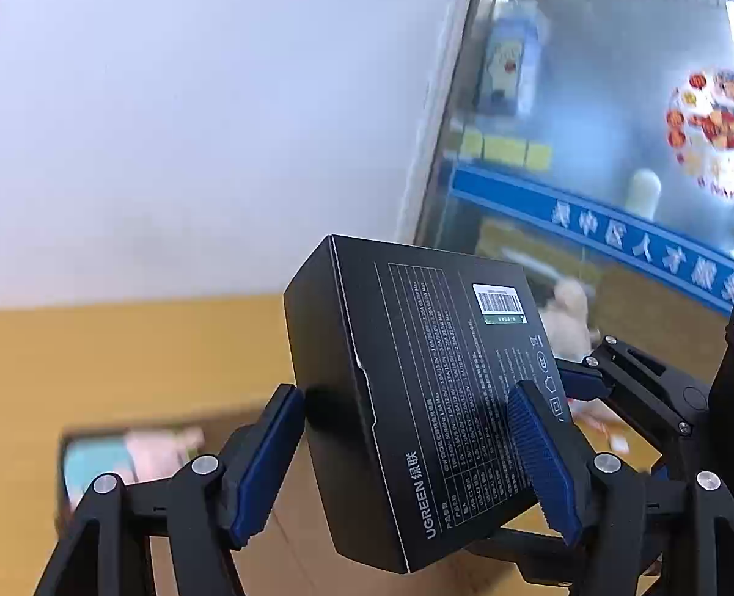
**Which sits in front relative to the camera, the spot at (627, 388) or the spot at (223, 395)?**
the spot at (627, 388)

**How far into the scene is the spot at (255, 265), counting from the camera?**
97.6 centimetres

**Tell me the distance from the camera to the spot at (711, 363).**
53.3 centimetres

